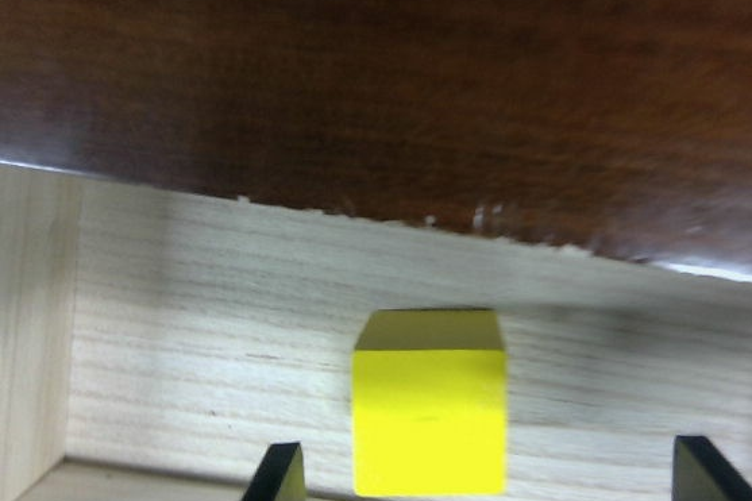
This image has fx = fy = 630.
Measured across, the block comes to 4.9 cm.
